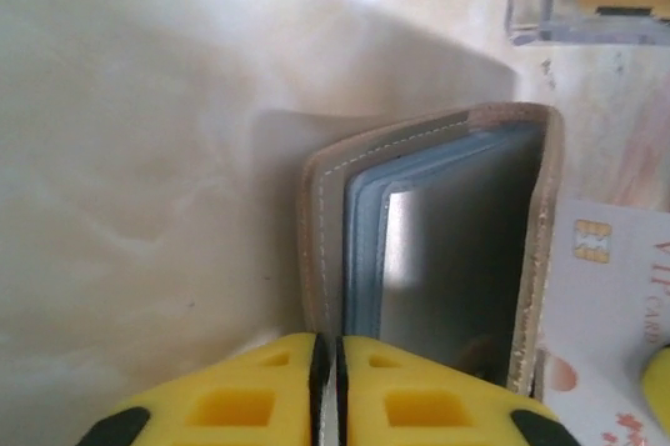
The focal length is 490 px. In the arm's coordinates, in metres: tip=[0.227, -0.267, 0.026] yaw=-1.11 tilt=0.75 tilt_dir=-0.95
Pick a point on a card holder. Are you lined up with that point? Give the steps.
Card holder: at (428, 213)
Where the gripper would land if lowered vertically: (285, 324)
Gap right in the picture ≈ 0.037 m
Gap up in the picture ≈ 0.018 m
Picture right, in the arm's axes = (cos(yaw), sin(yaw)) = (cos(-1.11), sin(-1.11)) = (0.445, -0.896)
Picture up, in the arm's axes = (-sin(yaw), cos(yaw)) = (0.896, 0.445)
Move = gap right × picture right + gap up × picture up = 0.037 × (0.445, -0.896) + 0.018 × (0.896, 0.445) = (0.033, -0.025) m
New position = tip + move = (0.227, -0.267) + (0.033, -0.025) = (0.260, -0.292) m
Length of the move = √(0.033² + (-0.025)²) = 0.041 m
Lined up (within 0.02 m)? 0.041 ≥ 0.02, so no
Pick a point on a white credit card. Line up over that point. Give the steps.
White credit card: at (630, 287)
Where the gripper would land if lowered vertically: (285, 324)
Gap right in the picture ≈ 0.077 m
Gap up in the picture ≈ -0.004 m
Picture right, in the arm's axes = (cos(yaw), sin(yaw)) = (cos(-1.11), sin(-1.11)) = (0.445, -0.896)
Picture up, in the arm's axes = (-sin(yaw), cos(yaw)) = (0.896, 0.445)
Move = gap right × picture right + gap up × picture up = 0.077 × (0.445, -0.896) + (-0.004) × (0.896, 0.445) = (0.031, -0.071) m
New position = tip + move = (0.227, -0.267) + (0.031, -0.071) = (0.258, -0.338) m
Length of the move = √(0.031² + (-0.071)²) = 0.077 m
Already lined up (within 0.02 m)? 0.077 ≥ 0.02, so no
